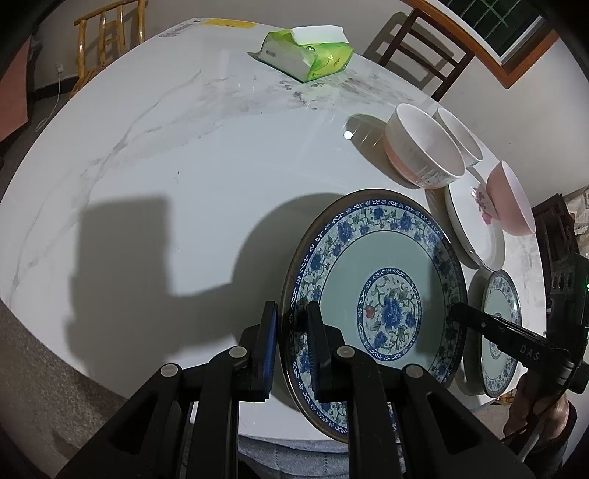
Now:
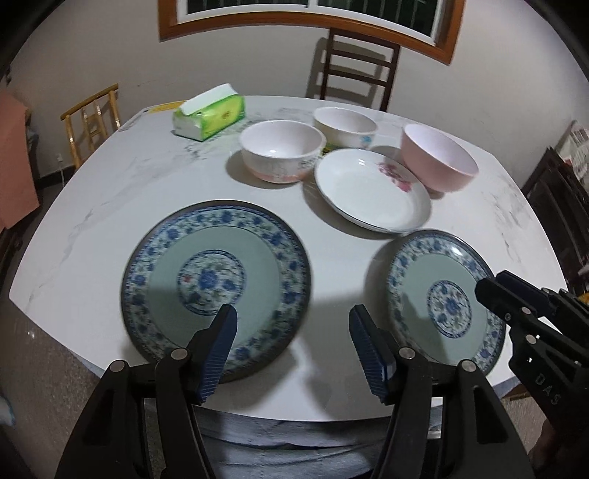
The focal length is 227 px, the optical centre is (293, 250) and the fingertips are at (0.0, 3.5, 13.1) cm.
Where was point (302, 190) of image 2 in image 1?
[426, 198]
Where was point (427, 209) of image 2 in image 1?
[501, 249]
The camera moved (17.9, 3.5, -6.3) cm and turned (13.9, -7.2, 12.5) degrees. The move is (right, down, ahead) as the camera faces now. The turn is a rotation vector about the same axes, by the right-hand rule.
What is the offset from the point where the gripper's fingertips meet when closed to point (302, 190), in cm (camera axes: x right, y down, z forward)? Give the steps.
Same point in image 1: (426, 198)
Lens distortion: too large to triangulate
Estimated depth ≈ 30.8 cm
Right of the camera ≈ 1.2 cm
Down from the camera ≈ -8.3 cm
From the fingertips = (right, down, depth) - fingertips = (1.2, -8.3, 30.8) - (0.0, 3.5, 13.1) = (1.2, -11.8, 17.7) cm
If I closed now, would that point be between the fingertips? no
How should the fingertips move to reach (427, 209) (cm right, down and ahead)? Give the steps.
Same point in image 1: (501, 249)
Lens distortion: too large to triangulate
Estimated depth ≈ 27.3 cm
Right of the camera ≈ 18.6 cm
Down from the camera ≈ -5.8 cm
From the fingertips = (right, down, depth) - fingertips = (18.6, -5.8, 27.3) - (0.0, 3.5, 13.1) = (18.6, -9.3, 14.2) cm
If I closed now, would that point be between the fingertips? no
